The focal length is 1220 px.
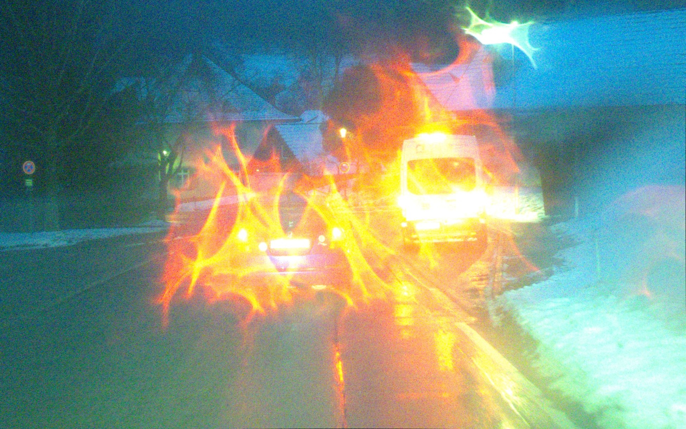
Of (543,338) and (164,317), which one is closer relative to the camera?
(543,338)

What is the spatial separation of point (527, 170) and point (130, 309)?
174ft

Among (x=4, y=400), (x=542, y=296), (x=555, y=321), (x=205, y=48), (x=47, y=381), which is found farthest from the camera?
(x=205, y=48)

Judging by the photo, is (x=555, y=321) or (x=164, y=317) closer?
(x=555, y=321)

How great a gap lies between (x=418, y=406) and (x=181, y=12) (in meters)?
35.9

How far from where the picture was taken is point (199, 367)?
1101cm

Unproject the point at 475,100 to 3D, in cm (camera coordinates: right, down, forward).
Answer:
(801, -649, 7301)

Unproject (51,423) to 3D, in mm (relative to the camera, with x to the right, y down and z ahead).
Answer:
(-2014, 1474, 8525)

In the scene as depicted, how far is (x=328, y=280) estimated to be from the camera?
16302 mm

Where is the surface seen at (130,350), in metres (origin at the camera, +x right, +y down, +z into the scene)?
(-2.16, 1.43, 12.56)

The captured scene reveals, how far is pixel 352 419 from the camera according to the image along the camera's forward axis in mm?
8353

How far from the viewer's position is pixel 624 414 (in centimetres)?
755

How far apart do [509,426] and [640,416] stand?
0.85 m

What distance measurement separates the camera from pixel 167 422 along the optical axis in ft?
27.6

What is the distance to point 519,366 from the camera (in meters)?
10.5

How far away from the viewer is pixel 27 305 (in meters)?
19.0

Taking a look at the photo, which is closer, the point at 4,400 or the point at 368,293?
the point at 4,400

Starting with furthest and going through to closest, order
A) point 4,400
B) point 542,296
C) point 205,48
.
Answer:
point 205,48 > point 542,296 > point 4,400

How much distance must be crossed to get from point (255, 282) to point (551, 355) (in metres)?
6.50

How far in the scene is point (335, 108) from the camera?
74.6m

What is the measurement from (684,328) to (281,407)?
3.31m

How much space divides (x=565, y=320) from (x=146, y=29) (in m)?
30.1

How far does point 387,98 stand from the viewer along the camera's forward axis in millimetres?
71111
